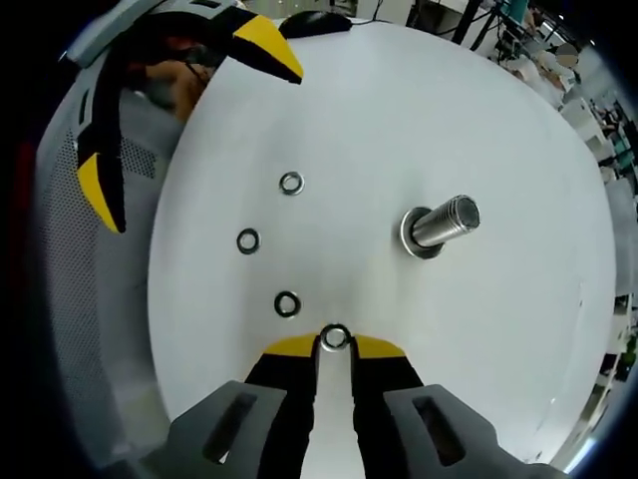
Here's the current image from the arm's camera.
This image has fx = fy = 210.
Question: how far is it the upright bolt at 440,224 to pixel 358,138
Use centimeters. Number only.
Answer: 10.6

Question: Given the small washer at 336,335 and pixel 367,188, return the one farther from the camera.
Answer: pixel 367,188

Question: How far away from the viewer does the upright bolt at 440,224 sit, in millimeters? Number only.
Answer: 100

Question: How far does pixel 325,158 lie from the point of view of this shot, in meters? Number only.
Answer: 0.160

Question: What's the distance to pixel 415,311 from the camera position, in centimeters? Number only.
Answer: 14.2

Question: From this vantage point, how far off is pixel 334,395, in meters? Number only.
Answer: 0.133

